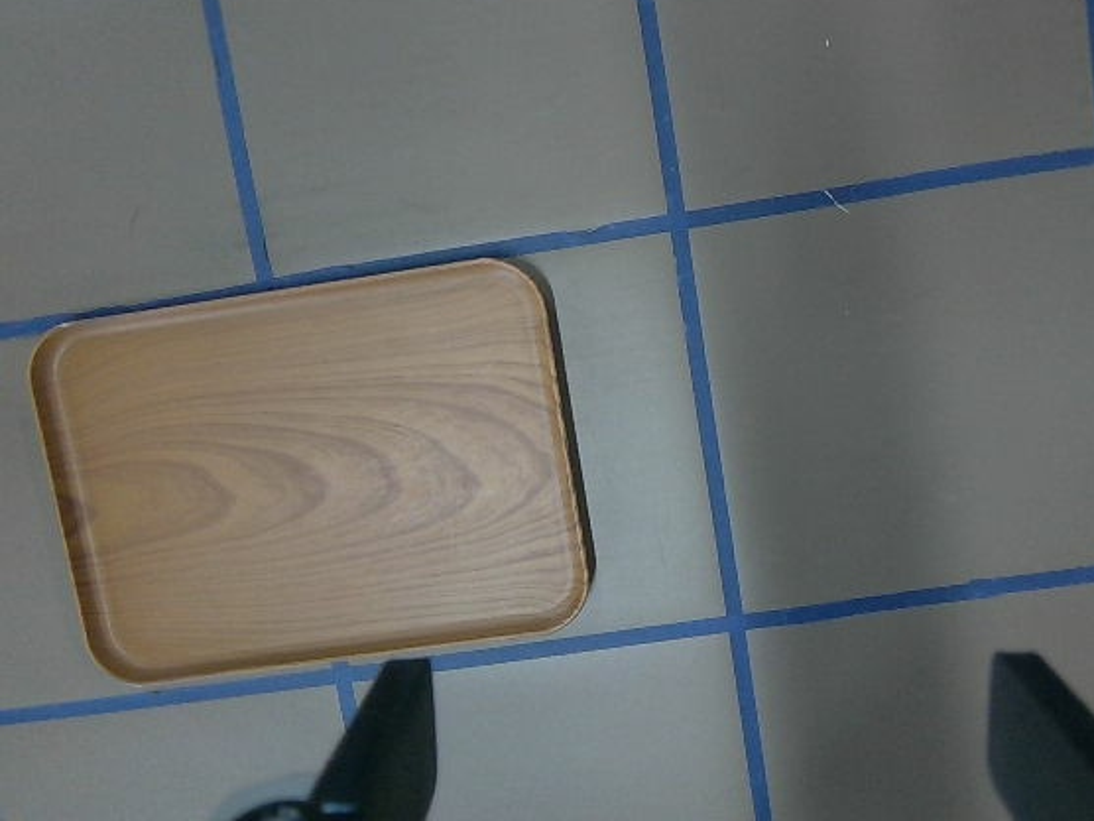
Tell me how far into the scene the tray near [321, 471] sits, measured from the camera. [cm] 54.3cm
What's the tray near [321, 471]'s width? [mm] 312mm
